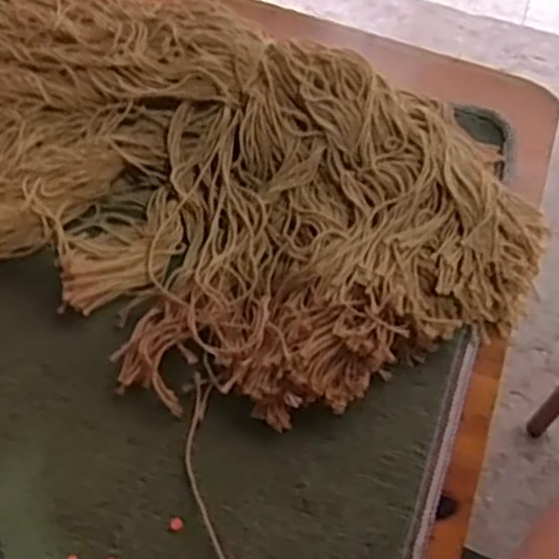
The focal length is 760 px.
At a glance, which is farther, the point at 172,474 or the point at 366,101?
the point at 366,101

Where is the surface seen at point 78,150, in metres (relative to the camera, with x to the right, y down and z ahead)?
(-0.118, -0.075, 0.437)

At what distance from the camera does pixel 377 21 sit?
5.459ft

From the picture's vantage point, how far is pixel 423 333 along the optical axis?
429mm

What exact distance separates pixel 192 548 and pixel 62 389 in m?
0.11

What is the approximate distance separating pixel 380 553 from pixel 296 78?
0.26m

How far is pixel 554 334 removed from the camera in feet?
4.19

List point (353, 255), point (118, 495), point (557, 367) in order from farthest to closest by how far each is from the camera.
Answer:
point (557, 367)
point (353, 255)
point (118, 495)

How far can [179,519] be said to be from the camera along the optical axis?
14.72 inches

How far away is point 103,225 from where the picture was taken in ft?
1.48

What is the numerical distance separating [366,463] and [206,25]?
0.27 m

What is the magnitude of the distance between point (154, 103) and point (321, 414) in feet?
0.68

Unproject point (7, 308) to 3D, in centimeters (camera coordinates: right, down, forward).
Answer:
(-15.5, 1.6, 42.2)

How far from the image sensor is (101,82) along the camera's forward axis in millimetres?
445

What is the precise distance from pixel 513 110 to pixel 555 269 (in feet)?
2.75

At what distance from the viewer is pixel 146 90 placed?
44.0 centimetres

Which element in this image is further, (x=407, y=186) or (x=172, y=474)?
(x=407, y=186)

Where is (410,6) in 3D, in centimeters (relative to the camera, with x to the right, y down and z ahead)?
(27.6, -58.5, 166.4)

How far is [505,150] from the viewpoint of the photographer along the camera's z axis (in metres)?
0.52

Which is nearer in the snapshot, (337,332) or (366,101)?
(337,332)

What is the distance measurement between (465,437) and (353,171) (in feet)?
0.53

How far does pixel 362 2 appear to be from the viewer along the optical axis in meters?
1.67

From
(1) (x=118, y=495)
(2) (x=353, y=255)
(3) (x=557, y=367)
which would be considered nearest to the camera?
(1) (x=118, y=495)
